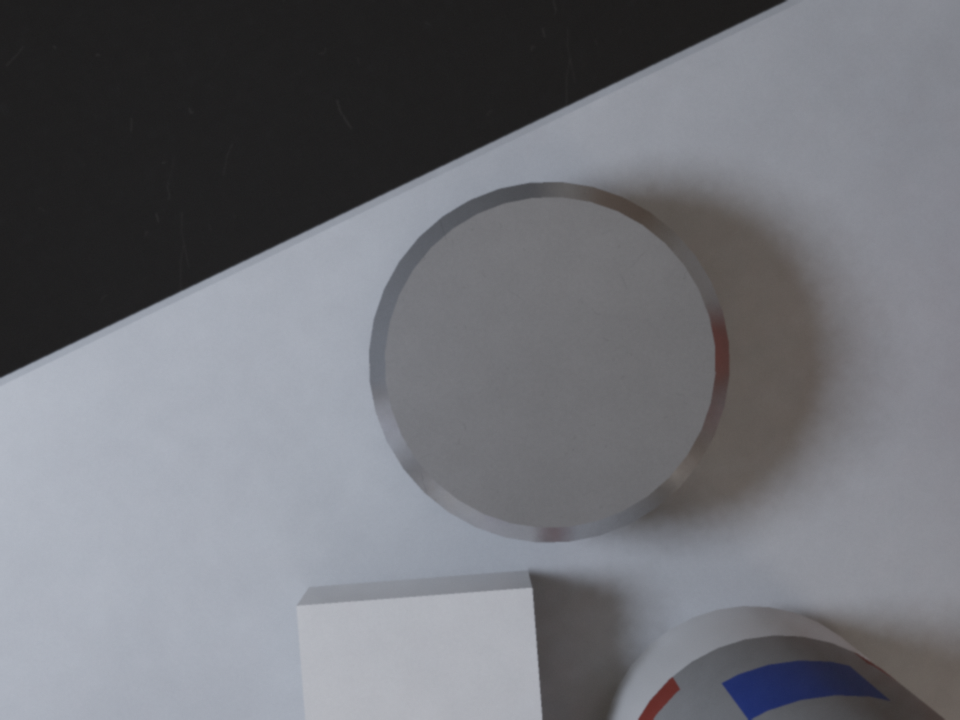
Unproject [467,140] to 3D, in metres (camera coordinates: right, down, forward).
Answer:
(-0.011, -0.187, 1.313)

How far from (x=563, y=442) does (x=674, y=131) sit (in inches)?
3.54

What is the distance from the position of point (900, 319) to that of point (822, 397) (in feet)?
0.092

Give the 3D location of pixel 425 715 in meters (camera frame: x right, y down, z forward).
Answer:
(-0.013, 0.084, 0.366)

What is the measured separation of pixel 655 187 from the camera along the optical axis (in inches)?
15.47

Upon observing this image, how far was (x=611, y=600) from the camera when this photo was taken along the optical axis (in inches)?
15.51

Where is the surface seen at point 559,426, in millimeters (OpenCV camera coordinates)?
(18, 15, 358)

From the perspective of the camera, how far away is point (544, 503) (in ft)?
1.177

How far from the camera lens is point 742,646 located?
34.8 centimetres

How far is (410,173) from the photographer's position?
1.313m

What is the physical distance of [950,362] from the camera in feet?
1.292

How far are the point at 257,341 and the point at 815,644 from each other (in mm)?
156

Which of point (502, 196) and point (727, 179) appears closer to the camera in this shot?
point (502, 196)

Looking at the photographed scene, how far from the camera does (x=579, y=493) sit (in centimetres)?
35.9

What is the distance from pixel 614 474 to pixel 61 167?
104.6 cm

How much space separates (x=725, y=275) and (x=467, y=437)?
0.084m

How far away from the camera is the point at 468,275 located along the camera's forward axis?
35.8cm

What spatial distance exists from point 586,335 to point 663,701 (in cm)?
8.5

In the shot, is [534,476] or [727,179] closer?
[534,476]

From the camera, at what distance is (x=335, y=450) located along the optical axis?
39.3cm

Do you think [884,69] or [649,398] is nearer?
[649,398]
